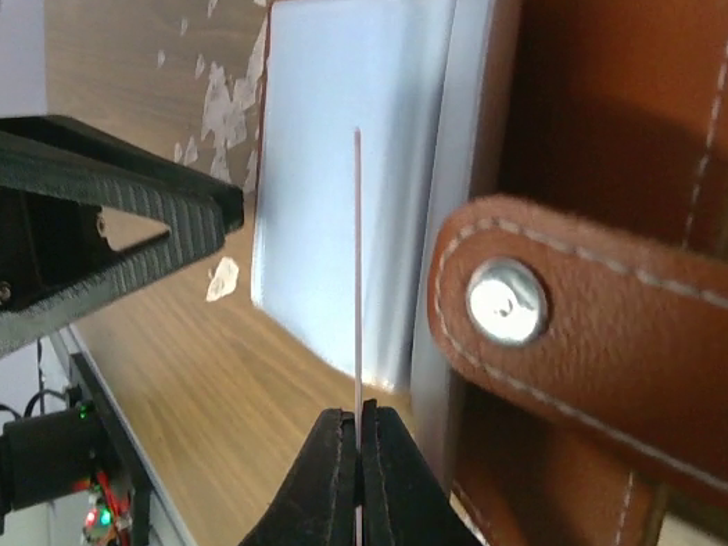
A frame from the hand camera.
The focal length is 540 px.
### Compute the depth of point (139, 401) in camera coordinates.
approx. 35 cm

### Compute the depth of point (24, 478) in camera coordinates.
approx. 36 cm

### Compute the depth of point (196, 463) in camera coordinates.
approx. 27 cm

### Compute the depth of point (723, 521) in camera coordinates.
approx. 9 cm

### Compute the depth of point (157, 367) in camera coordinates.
approx. 31 cm

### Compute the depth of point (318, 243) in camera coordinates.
approx. 15 cm

